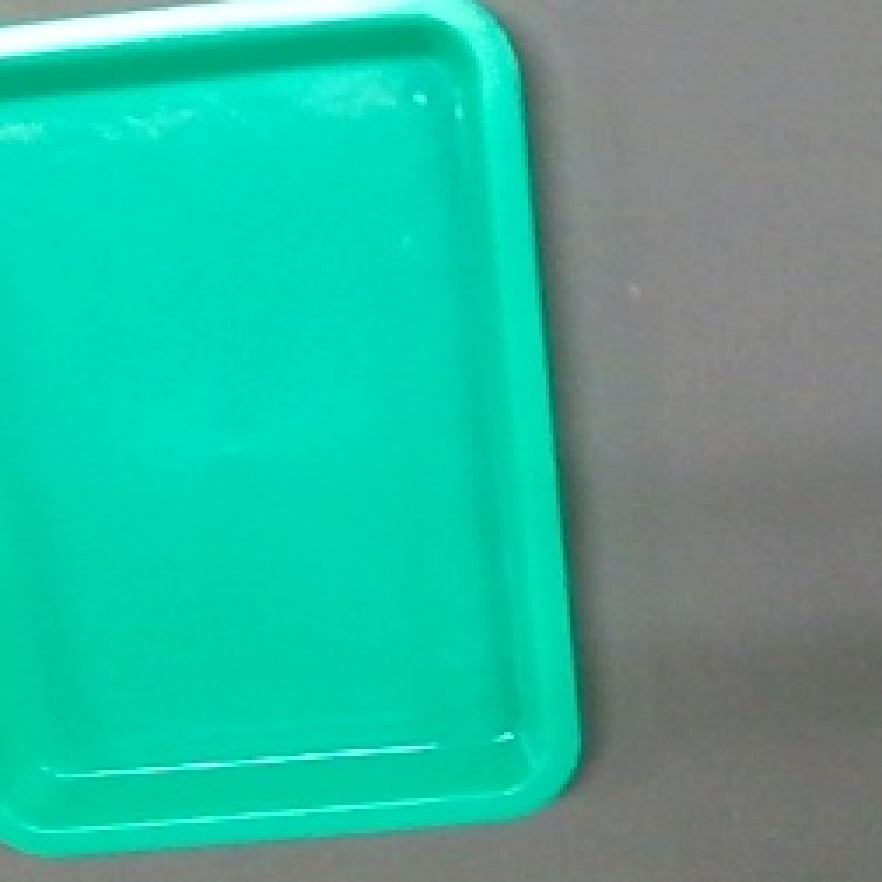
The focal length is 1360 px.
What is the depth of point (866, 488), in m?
0.559
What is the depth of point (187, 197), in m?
0.527
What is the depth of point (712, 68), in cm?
51.2
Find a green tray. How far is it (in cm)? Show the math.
Position in the image: (187, 271)
Edge pixels: (153, 13), (243, 841)
Size in pixels = √((243 − 153)² + (841 − 13)²) = 833 px
True size ≈ 33.0 cm
Depth = focal length × true size / size in pixels = 1360 × 33.0 / 833 = 53.9 cm
